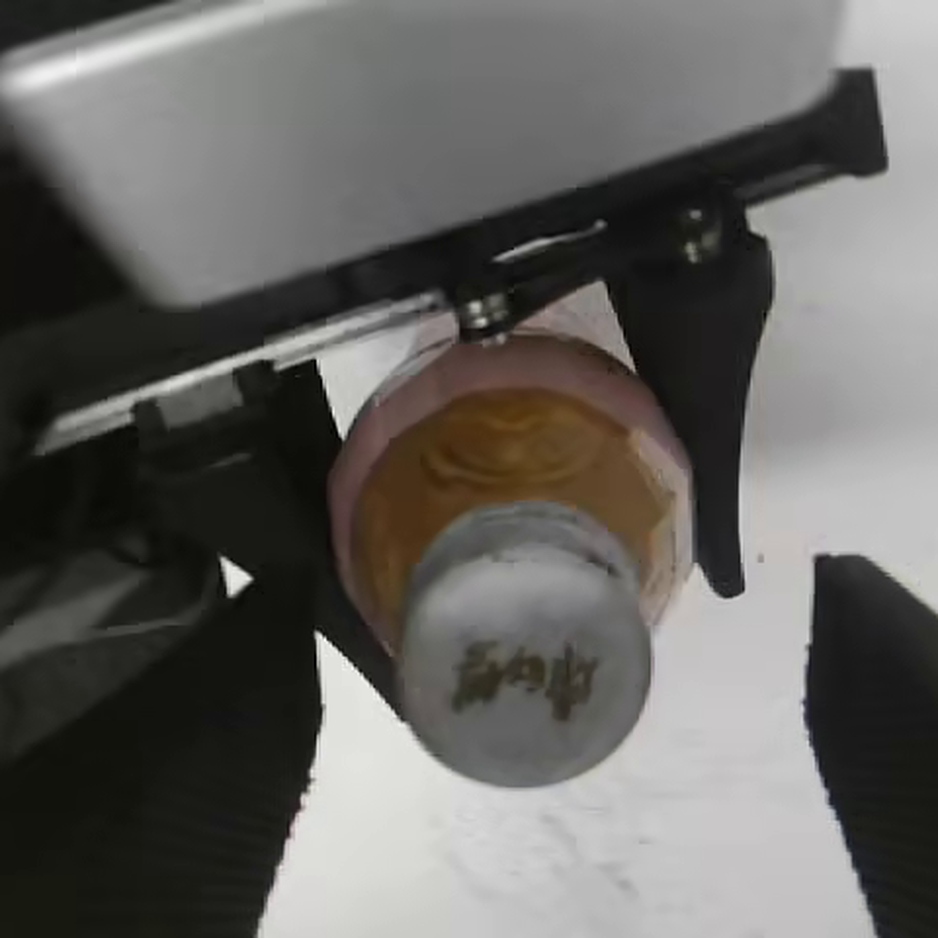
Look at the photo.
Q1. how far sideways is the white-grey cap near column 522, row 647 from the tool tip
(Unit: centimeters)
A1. I'd say 0.6 centimetres to the left.

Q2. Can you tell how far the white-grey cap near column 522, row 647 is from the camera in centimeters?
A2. The white-grey cap near column 522, row 647 sits about 10.4 centimetres away.

